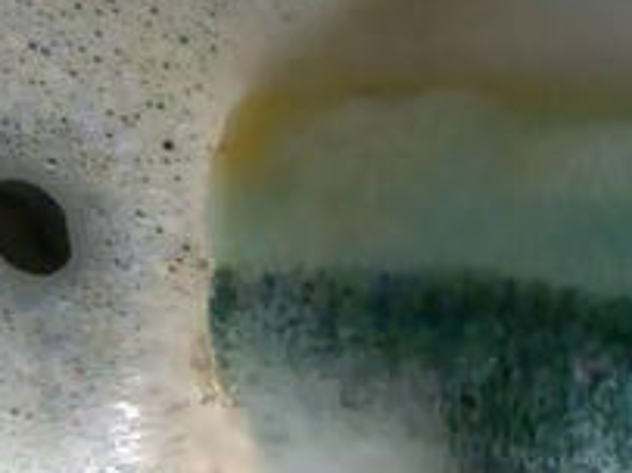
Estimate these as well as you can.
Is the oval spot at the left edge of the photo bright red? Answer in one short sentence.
No, the oval spot at the left edge is very dark, almost black.

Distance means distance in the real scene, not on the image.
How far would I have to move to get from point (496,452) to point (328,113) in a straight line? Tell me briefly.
From point (496,452) to point (328,113) it is 0.031 m.

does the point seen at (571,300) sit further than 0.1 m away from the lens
Nope

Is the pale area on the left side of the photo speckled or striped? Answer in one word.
Speckled

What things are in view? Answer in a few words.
pale speckled surface, dark oval spot, blurry greenish shape with a yellowish edge

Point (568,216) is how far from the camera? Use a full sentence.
The estimated depth of point (568,216) from the camera is 0.078 m.

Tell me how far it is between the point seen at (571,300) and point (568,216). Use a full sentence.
The direct distance between the point seen at (571,300) and point (568,216) works out to 0.007 m.

